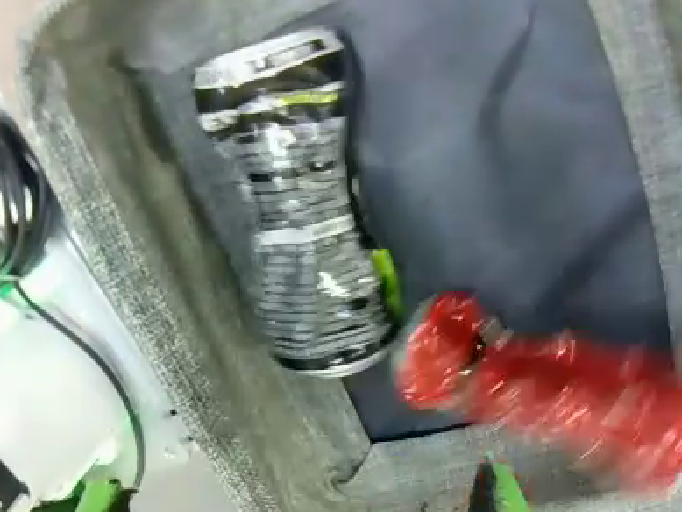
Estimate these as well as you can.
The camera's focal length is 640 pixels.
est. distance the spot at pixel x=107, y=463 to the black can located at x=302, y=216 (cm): 42.9
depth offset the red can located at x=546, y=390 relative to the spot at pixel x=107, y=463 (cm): -31.4
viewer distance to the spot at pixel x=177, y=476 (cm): 156.2
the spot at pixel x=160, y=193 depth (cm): 26.2
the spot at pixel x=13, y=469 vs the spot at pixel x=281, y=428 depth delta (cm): 9.7
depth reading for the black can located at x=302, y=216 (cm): 23.6
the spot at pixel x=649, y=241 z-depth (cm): 25.4
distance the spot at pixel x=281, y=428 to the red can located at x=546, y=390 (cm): 12.9
